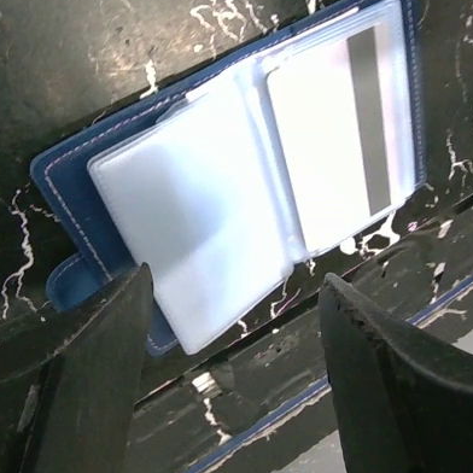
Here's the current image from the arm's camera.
The axial distance from the jaws to the navy-blue bifold card holder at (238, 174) is 1.6 inches.
